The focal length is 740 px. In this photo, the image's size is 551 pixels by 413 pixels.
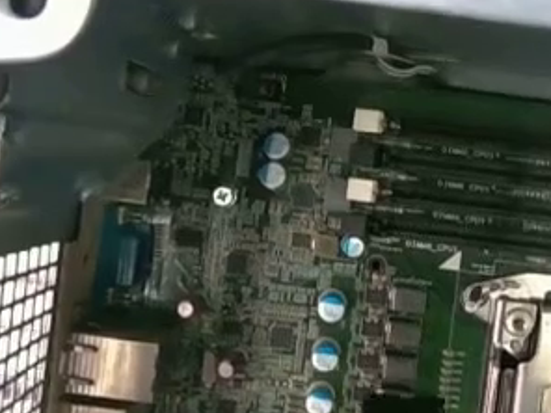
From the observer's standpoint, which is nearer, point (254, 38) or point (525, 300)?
point (254, 38)

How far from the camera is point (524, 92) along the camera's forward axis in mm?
218

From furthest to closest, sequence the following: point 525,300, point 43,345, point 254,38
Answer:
point 525,300 → point 43,345 → point 254,38

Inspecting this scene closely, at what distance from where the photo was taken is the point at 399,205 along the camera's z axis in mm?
226

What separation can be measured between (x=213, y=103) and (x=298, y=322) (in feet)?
0.240

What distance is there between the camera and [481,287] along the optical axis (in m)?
0.226

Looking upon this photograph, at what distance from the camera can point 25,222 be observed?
0.174 m

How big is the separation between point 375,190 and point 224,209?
0.048m

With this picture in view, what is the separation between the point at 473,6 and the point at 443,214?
0.499ft

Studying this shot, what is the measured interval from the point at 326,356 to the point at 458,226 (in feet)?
0.184

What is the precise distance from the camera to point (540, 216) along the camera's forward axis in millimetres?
223

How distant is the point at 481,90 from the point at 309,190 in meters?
0.061

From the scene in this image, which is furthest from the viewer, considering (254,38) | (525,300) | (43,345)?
(525,300)

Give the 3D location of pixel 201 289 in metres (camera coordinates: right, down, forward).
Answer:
(-0.022, 0.025, 0.235)

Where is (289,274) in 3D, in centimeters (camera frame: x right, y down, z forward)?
(0.5, 2.1, 23.3)

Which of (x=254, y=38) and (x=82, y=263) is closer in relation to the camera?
(x=254, y=38)

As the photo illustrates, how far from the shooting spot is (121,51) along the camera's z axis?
0.136 m

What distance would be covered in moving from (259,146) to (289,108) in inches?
0.58

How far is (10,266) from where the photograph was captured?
173mm

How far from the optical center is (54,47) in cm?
8.5

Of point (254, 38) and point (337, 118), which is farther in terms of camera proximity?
point (337, 118)

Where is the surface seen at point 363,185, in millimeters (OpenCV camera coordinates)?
(25, -6, 210)

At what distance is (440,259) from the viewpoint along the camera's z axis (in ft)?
0.746
